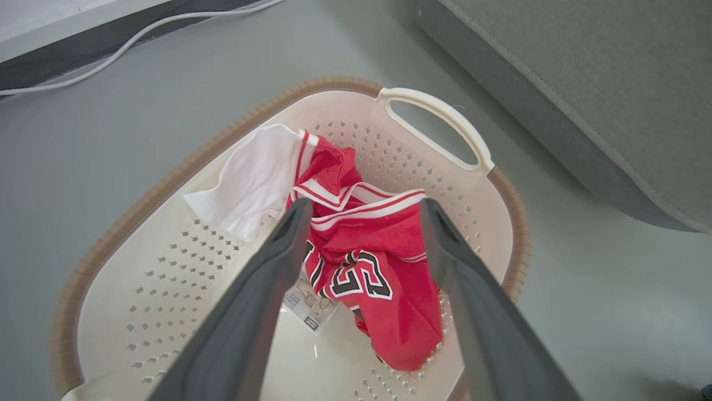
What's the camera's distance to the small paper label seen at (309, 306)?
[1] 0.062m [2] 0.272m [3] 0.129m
2

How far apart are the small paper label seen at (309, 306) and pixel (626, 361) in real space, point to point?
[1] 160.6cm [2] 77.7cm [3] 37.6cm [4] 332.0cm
3

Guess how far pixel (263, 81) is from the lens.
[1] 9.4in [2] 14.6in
2

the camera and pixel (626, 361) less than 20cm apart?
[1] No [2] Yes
1

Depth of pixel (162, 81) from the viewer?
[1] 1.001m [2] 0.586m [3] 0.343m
3

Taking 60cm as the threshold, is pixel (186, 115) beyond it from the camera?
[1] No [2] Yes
1

